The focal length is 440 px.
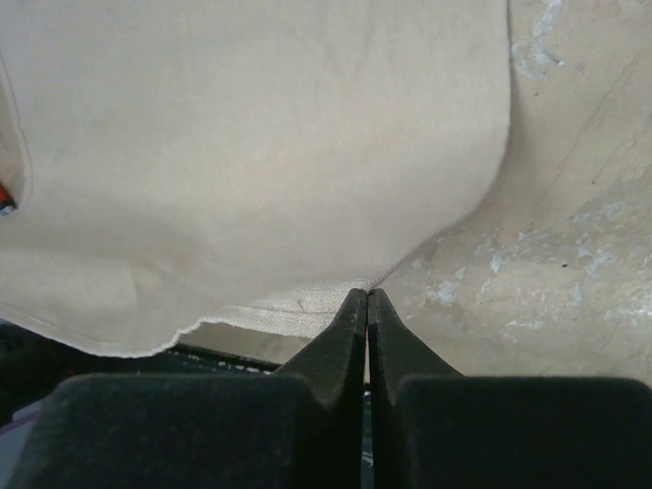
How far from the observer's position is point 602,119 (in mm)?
248

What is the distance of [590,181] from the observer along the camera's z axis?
0.26m

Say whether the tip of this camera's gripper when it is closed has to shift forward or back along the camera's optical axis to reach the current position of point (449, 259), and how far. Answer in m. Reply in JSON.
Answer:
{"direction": "forward", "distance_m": 0.162}

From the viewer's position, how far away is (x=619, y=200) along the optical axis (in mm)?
252

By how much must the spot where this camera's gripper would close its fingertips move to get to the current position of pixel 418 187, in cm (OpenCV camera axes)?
(5.1, -5.7, 15.9)

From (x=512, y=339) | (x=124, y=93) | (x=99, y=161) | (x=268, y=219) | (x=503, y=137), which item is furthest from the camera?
(x=99, y=161)

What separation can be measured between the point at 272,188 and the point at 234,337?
149 mm

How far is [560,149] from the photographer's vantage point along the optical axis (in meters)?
0.26

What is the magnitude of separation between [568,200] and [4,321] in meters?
0.66

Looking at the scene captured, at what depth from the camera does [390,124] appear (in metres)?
0.31

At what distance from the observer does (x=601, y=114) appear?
0.25m

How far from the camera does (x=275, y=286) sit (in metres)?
0.38

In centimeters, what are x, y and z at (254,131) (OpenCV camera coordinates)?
(-5.6, -9.0, 36.3)

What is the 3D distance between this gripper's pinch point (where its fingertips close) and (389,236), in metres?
0.18

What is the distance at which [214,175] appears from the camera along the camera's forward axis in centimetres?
39.0

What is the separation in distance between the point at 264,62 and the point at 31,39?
0.876 feet

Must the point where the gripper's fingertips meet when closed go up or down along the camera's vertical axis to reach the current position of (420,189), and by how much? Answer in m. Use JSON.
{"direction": "up", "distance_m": 0.056}

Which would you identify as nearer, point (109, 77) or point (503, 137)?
point (503, 137)

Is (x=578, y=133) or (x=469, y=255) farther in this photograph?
(x=469, y=255)

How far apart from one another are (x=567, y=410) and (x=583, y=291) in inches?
11.27

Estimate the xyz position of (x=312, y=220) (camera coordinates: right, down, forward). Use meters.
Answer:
(-0.010, -0.019, 0.355)

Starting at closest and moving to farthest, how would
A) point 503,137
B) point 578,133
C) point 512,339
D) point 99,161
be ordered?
point 578,133 → point 503,137 → point 512,339 → point 99,161

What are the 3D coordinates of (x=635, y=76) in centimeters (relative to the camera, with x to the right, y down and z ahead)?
(17.7, -9.6, 23.6)

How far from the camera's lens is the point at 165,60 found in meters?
0.39

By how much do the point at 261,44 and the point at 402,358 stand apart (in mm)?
316

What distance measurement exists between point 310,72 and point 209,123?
10.2 centimetres

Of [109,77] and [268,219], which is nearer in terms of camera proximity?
[268,219]
